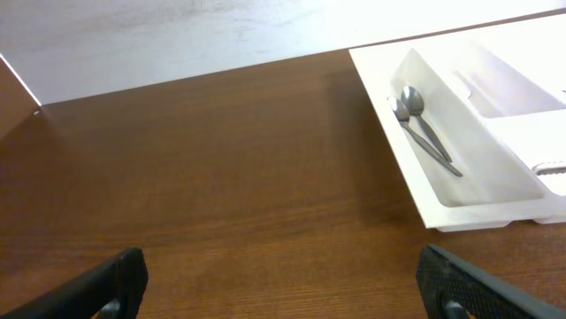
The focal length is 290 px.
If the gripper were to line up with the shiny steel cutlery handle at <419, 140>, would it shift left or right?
right
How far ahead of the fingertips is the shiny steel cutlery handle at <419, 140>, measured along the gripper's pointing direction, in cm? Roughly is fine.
25
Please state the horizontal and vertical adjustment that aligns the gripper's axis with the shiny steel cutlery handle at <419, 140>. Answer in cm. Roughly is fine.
16 right and 6 down
